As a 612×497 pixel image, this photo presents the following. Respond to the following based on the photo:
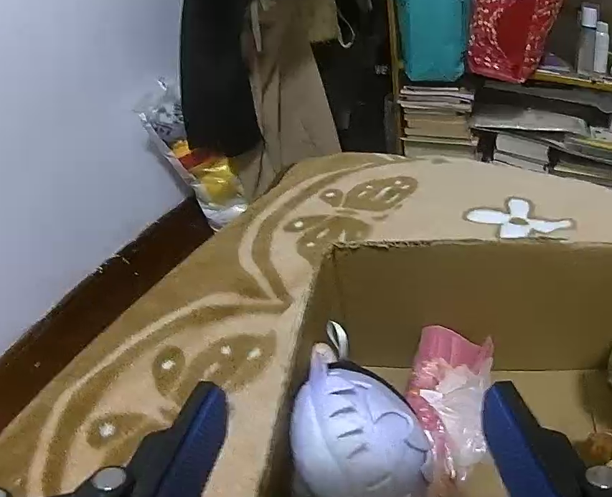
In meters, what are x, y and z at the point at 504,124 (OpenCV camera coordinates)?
(0.498, -0.325, 1.023)

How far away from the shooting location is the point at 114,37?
98.2 centimetres

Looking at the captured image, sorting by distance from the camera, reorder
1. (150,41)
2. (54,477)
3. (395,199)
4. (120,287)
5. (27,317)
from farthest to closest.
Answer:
(120,287)
(150,41)
(27,317)
(395,199)
(54,477)

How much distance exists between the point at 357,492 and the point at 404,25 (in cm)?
105.2

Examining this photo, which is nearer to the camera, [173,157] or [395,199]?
[395,199]

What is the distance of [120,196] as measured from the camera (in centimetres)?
114.4

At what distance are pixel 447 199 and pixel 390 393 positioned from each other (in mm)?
360

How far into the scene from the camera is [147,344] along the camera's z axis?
366mm

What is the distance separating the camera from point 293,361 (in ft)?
0.57

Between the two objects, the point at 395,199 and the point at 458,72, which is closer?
the point at 395,199

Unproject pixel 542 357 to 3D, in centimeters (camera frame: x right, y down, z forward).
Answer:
(15.3, 7.1, 25.3)

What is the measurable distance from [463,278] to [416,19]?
2.963 ft

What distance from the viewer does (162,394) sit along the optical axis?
317 millimetres

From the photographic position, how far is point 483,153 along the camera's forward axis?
44.38 inches

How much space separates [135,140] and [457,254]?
1106mm

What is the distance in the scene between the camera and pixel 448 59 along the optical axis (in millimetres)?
959

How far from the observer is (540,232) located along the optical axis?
1.294ft

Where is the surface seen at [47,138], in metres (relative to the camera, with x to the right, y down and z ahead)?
(-0.630, -0.269, 0.919)

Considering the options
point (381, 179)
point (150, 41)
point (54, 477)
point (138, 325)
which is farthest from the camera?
point (150, 41)

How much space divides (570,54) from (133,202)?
4.116 feet

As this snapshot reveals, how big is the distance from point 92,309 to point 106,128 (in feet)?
1.58

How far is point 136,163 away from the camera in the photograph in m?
1.16

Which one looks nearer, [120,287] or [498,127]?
[498,127]
